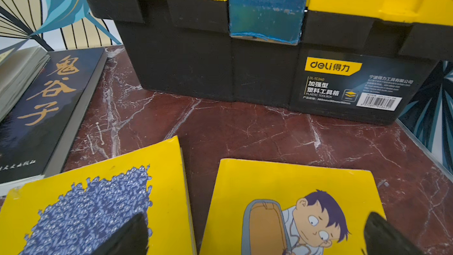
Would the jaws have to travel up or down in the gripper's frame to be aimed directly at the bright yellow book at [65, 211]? Down
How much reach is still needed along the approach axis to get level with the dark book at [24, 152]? Approx. 99mm
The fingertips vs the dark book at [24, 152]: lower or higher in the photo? Lower
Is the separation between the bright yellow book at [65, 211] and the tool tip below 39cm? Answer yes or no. Yes
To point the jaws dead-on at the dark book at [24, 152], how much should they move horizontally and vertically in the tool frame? Left by 219mm, down by 47mm
